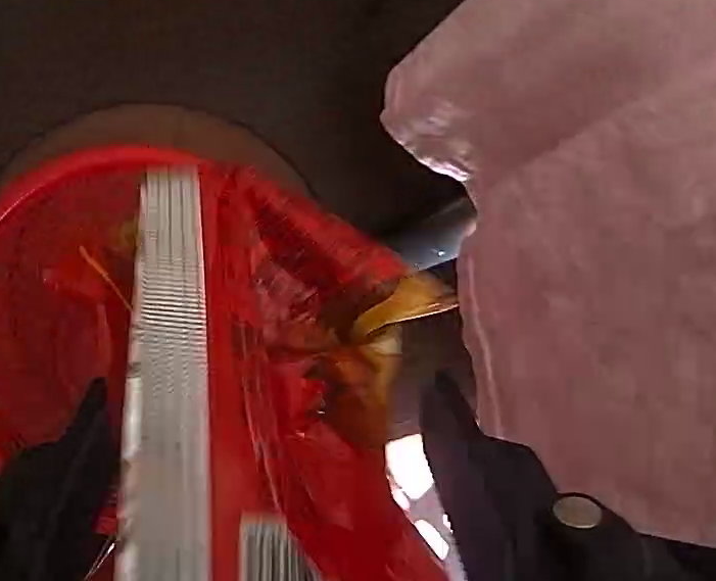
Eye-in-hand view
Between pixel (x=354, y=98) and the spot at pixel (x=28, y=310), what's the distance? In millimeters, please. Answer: 749 mm.
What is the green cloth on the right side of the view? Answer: The cloth is pink, not green.
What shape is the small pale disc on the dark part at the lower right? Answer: It looks round, slightly oval from this angle.
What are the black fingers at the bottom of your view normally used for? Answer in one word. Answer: Gripping
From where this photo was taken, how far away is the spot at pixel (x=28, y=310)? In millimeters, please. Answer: 371 mm.
